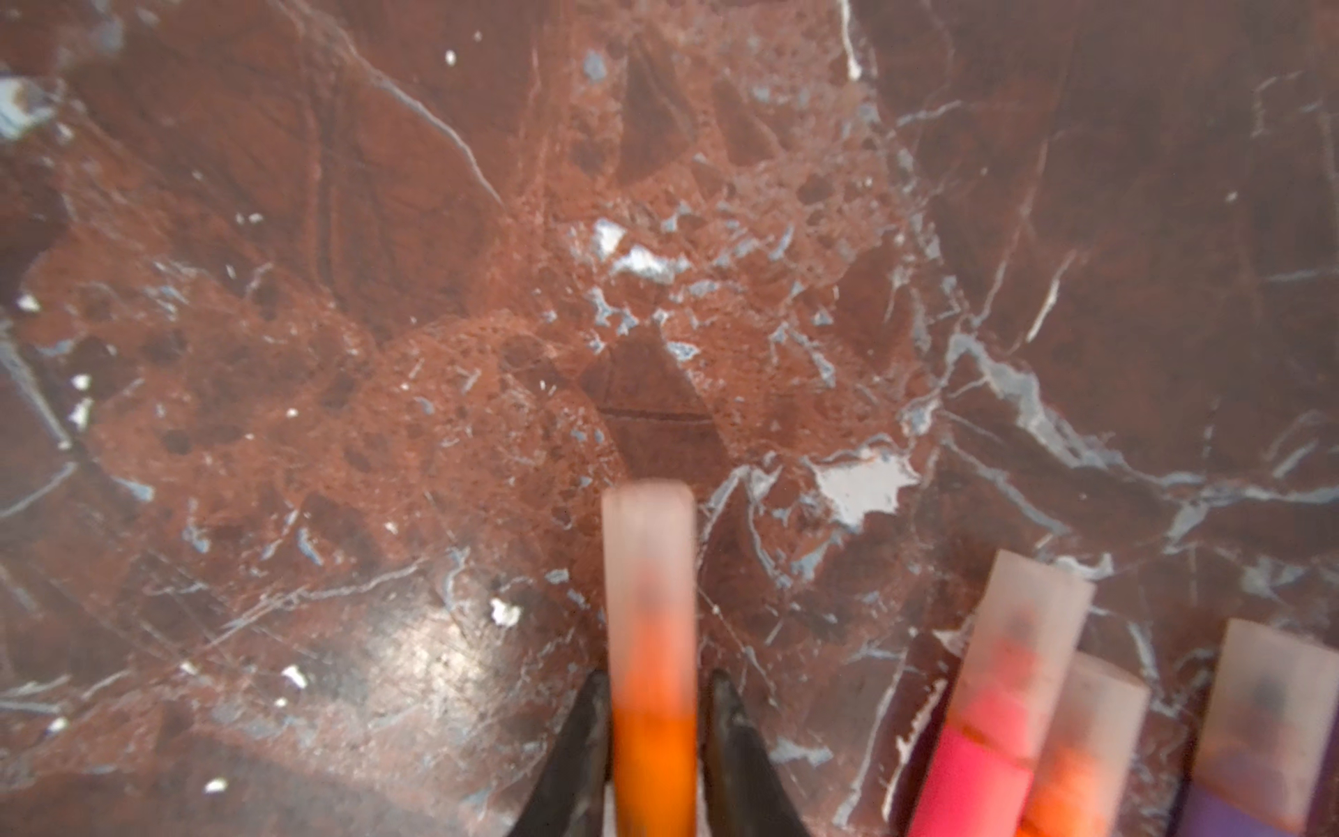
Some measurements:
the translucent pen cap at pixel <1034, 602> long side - 0.03 meters
